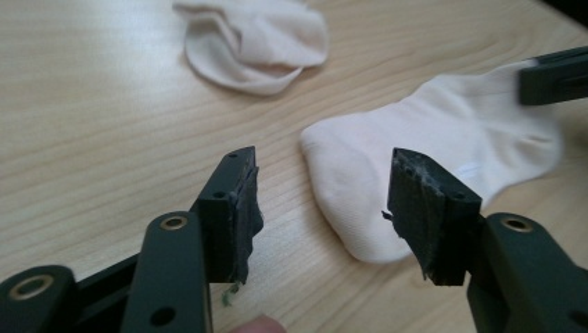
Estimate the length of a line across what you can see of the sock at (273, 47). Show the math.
True size ~ 8.9 cm
Edge pixels: (185, 47), (326, 47)
Size in pixels = 326 - 185 = 141 px
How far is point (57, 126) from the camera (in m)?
0.131
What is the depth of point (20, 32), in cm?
15.8
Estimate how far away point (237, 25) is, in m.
0.167
